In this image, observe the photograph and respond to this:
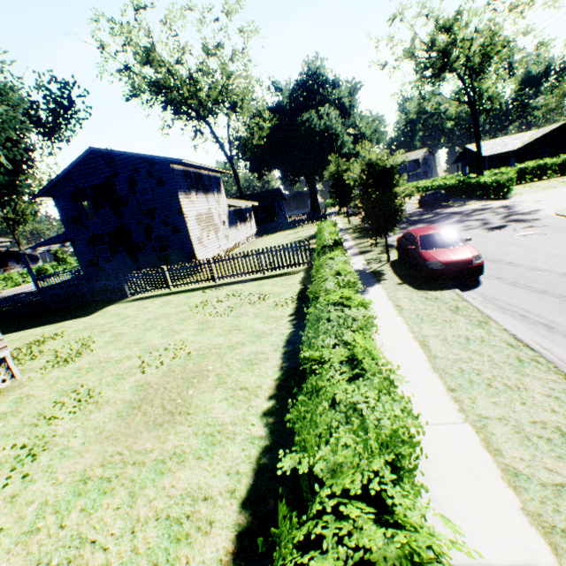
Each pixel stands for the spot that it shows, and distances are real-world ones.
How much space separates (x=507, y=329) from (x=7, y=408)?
13.1 meters

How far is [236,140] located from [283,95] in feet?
66.5

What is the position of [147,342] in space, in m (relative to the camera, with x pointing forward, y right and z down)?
(10.45, -5.01, 2.20)

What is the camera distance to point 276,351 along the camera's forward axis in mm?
7828

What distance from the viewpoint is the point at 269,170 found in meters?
49.2

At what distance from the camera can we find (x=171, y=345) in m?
9.76

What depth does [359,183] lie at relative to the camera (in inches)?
514

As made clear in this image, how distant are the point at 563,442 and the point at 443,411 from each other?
4.57ft

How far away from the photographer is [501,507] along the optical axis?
318 cm

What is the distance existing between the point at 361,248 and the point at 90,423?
1581cm

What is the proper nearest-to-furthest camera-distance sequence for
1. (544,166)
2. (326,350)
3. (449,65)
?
(326,350) < (449,65) < (544,166)

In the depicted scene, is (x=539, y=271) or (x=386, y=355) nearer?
(x=386, y=355)

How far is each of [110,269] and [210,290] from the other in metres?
12.1

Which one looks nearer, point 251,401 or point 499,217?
point 251,401

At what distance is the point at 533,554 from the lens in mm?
2750

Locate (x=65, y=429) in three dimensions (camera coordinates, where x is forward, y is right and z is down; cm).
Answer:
(640, -491, 331)

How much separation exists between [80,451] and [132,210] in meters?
19.4

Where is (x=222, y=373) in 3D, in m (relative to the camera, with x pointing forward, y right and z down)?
(7.30, -1.56, 2.34)

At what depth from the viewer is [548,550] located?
9.05ft

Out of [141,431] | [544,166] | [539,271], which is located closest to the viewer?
[141,431]

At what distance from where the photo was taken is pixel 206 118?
3653 centimetres

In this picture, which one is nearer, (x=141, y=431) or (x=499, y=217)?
(x=141, y=431)

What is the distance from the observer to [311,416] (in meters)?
3.18
